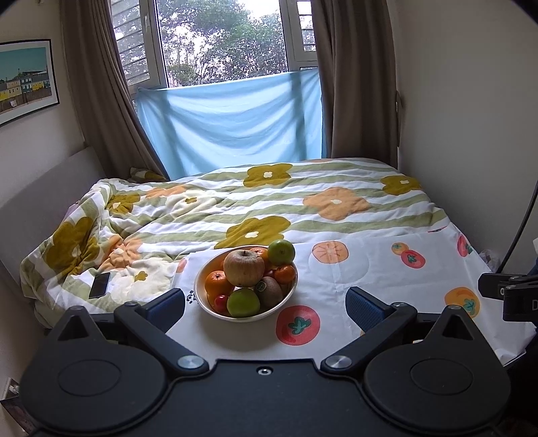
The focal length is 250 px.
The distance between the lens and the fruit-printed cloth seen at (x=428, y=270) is 0.451 meters.
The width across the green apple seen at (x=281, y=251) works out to 0.050 meters.
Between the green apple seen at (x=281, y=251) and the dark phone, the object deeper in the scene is the dark phone.
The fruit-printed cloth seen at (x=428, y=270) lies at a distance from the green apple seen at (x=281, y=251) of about 0.325 meters.
